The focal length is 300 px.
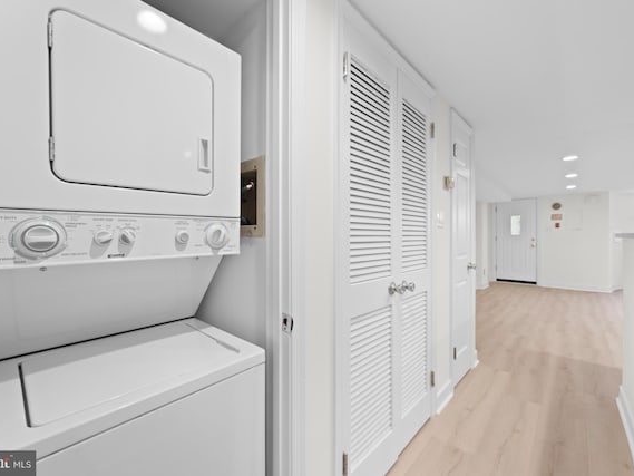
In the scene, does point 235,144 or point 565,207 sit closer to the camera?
point 235,144

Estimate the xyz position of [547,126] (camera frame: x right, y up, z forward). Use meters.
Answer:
(2.07, 1.00, 2.70)

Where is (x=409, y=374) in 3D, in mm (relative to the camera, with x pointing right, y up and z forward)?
(539, -793, 1753)

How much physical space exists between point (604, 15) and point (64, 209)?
2136mm

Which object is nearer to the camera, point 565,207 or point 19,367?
point 19,367

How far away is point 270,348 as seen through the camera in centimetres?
99

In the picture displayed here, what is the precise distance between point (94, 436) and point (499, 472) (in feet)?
6.32

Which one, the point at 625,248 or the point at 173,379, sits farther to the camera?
the point at 625,248

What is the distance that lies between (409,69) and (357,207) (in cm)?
98

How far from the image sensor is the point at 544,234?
737 cm

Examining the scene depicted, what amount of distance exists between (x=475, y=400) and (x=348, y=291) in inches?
69.9

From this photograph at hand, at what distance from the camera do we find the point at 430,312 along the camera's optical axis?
6.45 ft

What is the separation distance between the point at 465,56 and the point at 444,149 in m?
0.65

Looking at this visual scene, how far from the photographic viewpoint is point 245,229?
110cm

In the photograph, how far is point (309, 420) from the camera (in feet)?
3.49

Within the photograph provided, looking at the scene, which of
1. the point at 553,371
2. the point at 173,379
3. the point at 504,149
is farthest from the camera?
the point at 504,149

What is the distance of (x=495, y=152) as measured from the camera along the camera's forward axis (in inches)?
140

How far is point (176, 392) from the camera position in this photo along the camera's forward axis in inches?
26.4

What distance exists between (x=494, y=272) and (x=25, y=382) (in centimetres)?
927

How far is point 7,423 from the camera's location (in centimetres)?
54

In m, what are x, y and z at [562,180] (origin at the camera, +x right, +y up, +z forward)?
(4.26, 1.01, 5.24)

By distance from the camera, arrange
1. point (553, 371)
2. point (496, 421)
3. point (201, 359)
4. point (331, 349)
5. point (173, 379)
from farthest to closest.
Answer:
point (553, 371) → point (496, 421) → point (331, 349) → point (201, 359) → point (173, 379)

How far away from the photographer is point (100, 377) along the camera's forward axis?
714mm
